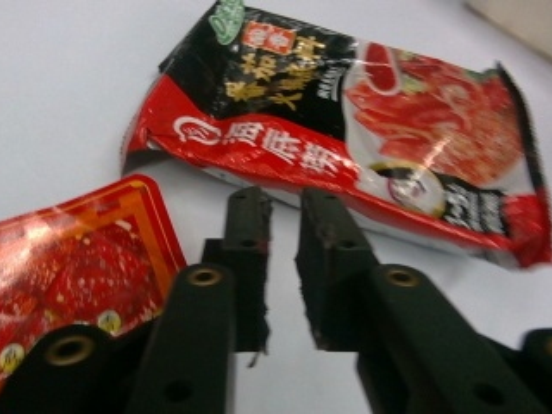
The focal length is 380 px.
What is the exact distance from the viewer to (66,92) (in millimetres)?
217

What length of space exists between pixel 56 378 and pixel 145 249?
10.4 cm

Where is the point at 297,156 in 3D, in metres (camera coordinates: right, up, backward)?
(0.010, 0.025, -0.184)

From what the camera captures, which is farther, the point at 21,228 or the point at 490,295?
the point at 490,295

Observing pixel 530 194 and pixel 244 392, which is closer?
pixel 244 392

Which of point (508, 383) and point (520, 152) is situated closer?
point (508, 383)

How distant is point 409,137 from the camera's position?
20.2 centimetres

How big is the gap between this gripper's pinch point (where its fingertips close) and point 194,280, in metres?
0.046

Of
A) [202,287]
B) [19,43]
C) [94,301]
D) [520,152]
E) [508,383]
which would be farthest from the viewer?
[19,43]

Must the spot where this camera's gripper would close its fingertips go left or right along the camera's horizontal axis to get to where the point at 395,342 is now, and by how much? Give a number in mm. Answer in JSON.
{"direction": "right", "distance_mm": 18}

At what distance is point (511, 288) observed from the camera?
19.1 centimetres

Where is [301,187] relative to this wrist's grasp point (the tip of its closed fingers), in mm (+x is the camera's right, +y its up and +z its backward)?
(10, 17, -59)

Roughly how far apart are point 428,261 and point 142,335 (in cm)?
16.1

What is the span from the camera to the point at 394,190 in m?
0.181

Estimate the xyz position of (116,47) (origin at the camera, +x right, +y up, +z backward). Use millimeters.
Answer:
(-109, 109, -247)

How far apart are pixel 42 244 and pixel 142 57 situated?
15.2 cm

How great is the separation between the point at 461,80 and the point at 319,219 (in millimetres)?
185

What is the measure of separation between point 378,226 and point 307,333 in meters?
0.060

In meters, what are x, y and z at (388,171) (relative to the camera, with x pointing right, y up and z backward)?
(0.055, 0.017, -0.189)

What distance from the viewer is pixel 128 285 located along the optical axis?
146mm

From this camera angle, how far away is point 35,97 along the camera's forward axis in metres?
0.210

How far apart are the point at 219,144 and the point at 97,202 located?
63 mm

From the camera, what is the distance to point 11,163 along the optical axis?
0.183 meters

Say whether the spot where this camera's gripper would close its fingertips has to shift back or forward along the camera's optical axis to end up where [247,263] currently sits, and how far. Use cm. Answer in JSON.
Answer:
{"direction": "back", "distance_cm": 3.4}

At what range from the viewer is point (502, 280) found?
0.633 feet

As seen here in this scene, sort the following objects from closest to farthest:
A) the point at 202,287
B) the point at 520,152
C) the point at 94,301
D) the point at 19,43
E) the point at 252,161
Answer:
the point at 202,287 < the point at 94,301 < the point at 252,161 < the point at 520,152 < the point at 19,43

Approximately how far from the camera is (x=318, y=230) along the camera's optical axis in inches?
3.45
